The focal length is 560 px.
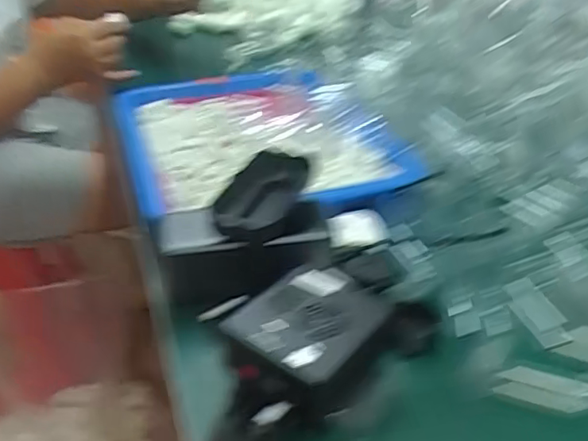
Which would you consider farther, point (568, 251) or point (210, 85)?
point (210, 85)

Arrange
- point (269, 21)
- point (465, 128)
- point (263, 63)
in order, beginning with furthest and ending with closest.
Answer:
point (269, 21) → point (263, 63) → point (465, 128)

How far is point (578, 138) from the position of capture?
1.995 feet

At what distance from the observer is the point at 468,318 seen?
15.59 inches

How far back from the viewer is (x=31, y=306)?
982 millimetres

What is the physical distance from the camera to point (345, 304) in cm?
33.8

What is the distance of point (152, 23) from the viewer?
945 millimetres

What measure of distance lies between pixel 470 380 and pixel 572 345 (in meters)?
0.082

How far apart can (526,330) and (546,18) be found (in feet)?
2.785

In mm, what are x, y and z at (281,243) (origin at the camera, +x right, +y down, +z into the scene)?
(-9, 17, 400)

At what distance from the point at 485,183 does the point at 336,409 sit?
31.4 cm

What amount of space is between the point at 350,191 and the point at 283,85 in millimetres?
263

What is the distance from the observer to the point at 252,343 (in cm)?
31.2

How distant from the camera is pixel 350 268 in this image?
1.366 feet

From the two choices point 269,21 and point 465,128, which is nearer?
point 465,128

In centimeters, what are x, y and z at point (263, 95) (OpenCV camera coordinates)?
(-3.8, -15.6, 69.1)

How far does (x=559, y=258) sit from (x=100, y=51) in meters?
0.600

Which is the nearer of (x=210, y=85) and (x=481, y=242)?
(x=481, y=242)

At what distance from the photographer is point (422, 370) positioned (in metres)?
0.352

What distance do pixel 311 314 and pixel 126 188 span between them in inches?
11.12

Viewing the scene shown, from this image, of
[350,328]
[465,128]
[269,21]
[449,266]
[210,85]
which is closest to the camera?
[350,328]

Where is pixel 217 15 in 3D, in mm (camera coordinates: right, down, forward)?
(-141, -378, 1024)

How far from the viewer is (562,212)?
0.501 m
